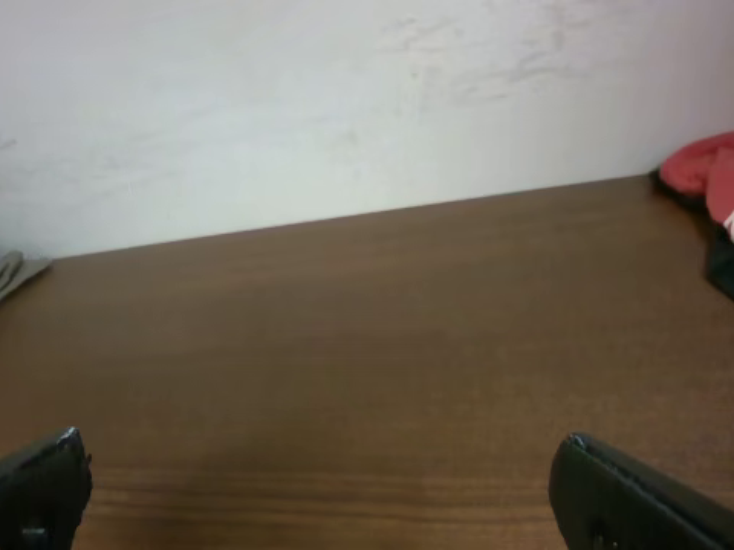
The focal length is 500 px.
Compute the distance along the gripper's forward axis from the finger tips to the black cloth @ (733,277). The black cloth @ (733,277): 10.4 in.
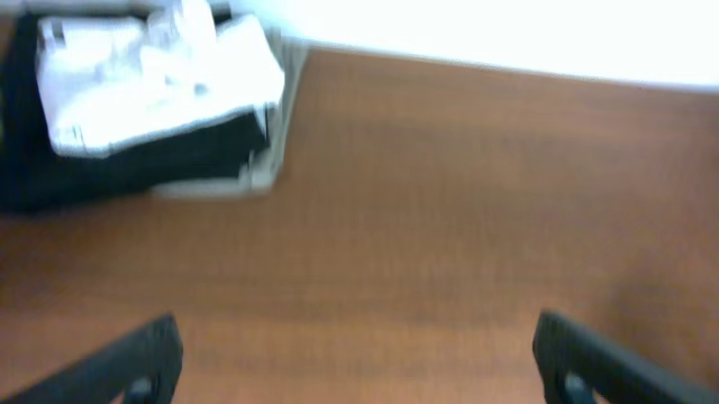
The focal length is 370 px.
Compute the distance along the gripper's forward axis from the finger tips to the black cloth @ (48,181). The black cloth @ (48,181): 9.7 in.
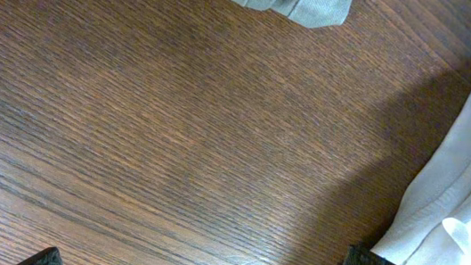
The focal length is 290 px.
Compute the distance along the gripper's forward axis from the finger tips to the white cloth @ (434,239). The white cloth @ (434,239): 2.6 in.
